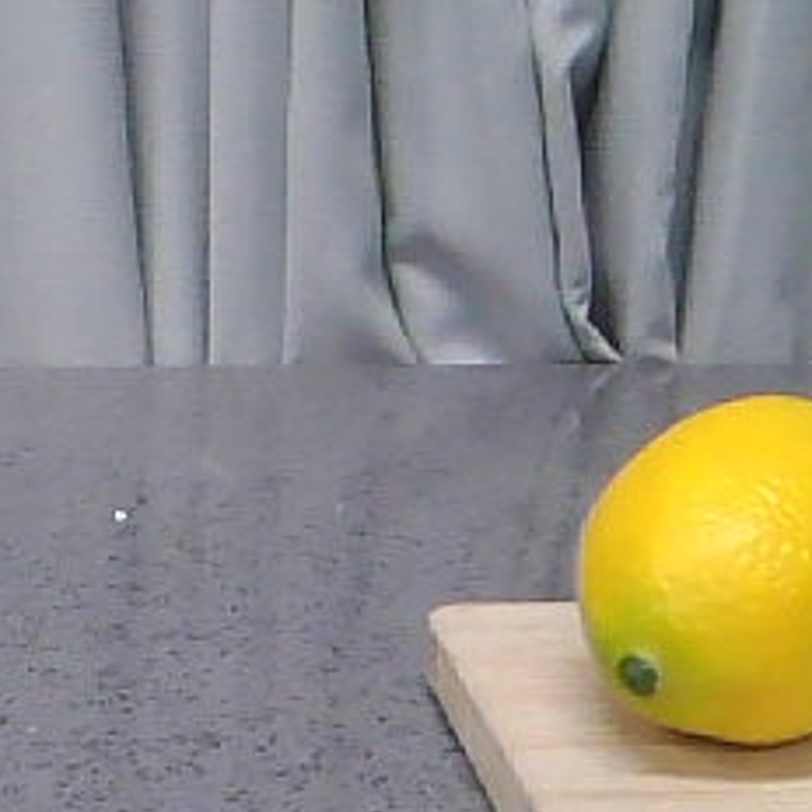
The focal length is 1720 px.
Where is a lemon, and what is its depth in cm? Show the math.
Pixel: (757, 568)
Edges: (761, 397), (761, 747)
Apparent size = 747 - 397 = 350 px
Physical size ~ 7.3 cm
Depth = focal length * physical size / apparent size = 1720 * 7.3 / 350 = 35.9 cm
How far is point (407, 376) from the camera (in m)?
0.73
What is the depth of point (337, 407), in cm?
68.0
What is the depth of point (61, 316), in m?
0.74
